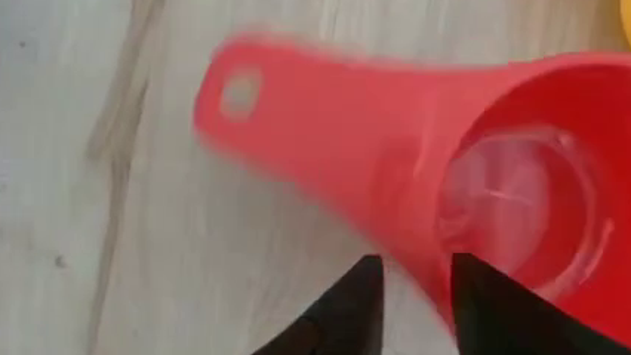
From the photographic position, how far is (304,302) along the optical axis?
15.8cm

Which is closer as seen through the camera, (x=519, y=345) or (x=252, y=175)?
(x=519, y=345)

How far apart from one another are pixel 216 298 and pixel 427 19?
0.114 m

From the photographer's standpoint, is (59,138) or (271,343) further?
(59,138)

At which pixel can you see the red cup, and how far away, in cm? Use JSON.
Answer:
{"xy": [588, 203], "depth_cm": 13.3}

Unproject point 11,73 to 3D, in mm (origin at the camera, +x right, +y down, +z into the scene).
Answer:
(-90, -31, 155)

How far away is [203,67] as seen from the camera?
15.6cm

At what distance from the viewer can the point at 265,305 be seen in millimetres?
158

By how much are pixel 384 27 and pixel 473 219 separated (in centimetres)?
6.8

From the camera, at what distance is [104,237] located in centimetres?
15.7

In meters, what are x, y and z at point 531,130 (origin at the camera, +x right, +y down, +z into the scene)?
(0.063, -0.014, 0.134)

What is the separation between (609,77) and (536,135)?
0.095ft

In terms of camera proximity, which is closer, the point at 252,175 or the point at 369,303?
the point at 369,303

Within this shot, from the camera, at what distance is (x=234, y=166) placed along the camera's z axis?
0.157 metres

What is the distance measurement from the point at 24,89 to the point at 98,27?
2.9 cm

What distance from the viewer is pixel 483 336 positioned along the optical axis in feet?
0.259

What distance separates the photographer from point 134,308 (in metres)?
0.157

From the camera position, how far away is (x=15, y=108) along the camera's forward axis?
0.155 meters
